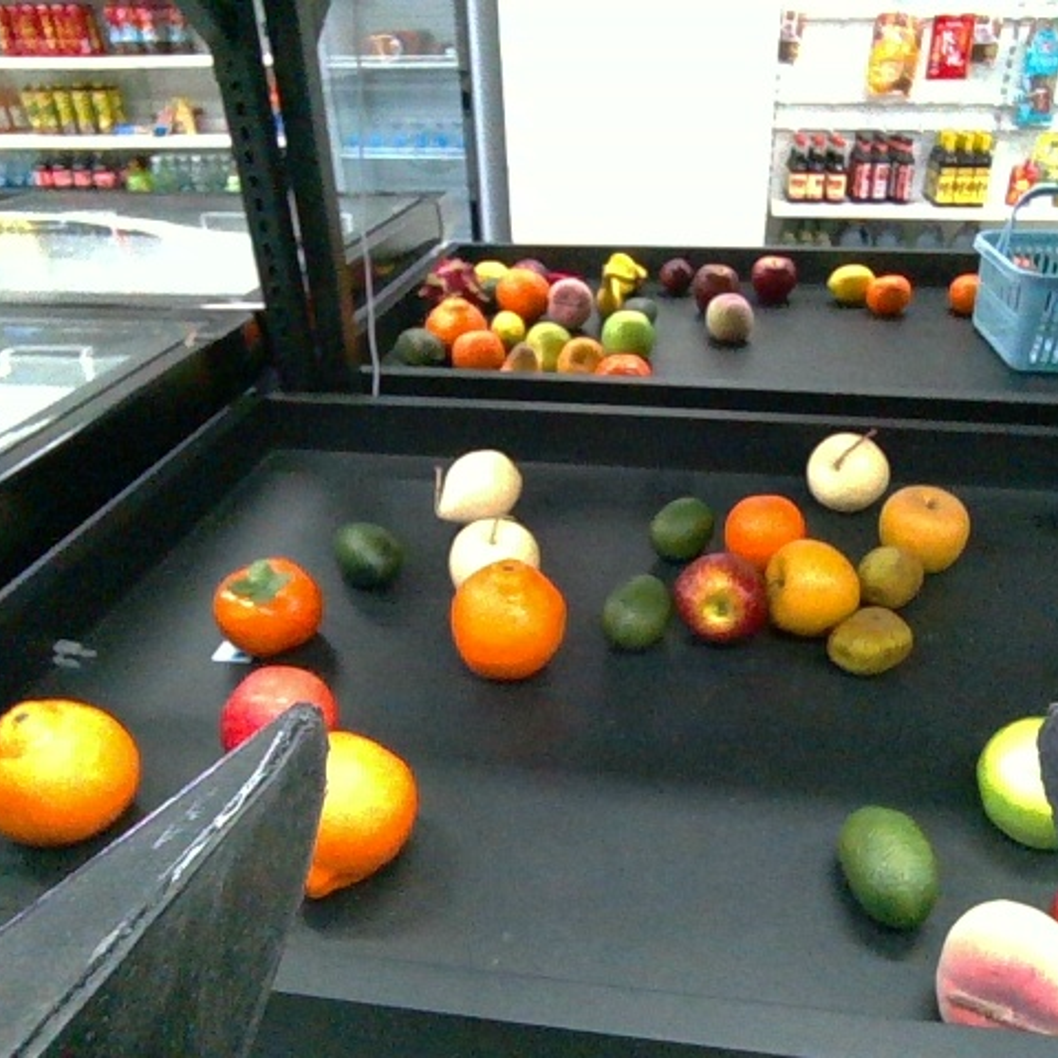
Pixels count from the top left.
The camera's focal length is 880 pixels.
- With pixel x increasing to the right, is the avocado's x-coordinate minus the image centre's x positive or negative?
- positive
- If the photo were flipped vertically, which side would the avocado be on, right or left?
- right
